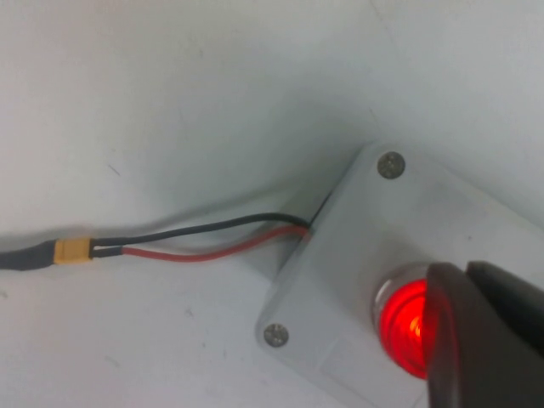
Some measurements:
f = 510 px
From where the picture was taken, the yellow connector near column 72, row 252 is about 0.216 m away.
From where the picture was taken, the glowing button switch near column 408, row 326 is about 0.129 m away.
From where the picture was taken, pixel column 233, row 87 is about 0.201 m away.
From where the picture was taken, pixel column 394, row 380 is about 0.145 m away.
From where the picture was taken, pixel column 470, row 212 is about 0.136 m away.
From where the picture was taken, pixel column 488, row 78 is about 0.188 m away.
